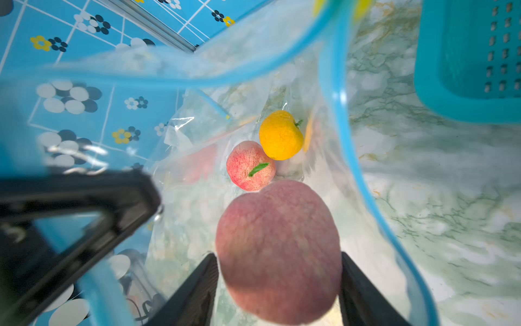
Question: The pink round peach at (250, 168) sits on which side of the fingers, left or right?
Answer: left

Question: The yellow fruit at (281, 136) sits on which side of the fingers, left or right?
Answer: right

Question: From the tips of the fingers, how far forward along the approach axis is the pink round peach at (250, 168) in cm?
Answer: about 18.1 centimeters

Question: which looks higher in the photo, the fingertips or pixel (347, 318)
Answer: the fingertips

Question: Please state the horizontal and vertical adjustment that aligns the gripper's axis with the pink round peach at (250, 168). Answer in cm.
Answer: left by 3.3 centimeters, down by 4.7 centimeters

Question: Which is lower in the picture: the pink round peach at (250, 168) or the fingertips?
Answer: the fingertips

